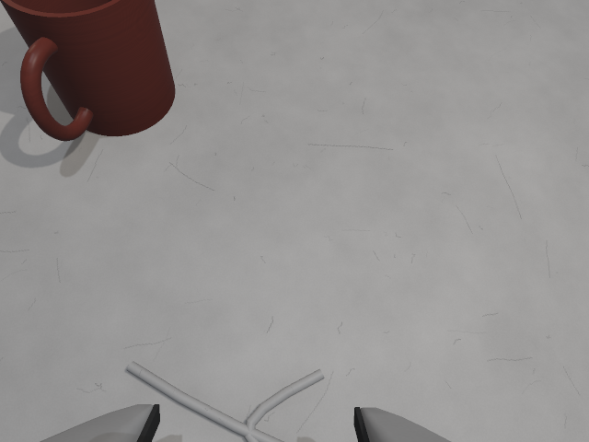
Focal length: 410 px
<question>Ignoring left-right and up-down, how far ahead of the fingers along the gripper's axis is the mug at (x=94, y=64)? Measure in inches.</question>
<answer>5.8 inches.</answer>
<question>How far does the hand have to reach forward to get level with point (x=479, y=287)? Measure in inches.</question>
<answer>5.8 inches.</answer>
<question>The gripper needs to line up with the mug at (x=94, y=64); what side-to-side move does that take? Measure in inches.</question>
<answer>Left 4.1 inches.</answer>
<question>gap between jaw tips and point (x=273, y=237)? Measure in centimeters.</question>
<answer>16.1 centimeters.</answer>
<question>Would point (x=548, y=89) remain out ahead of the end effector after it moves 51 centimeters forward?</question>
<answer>Nope.</answer>
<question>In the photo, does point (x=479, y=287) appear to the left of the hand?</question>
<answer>Nope.</answer>
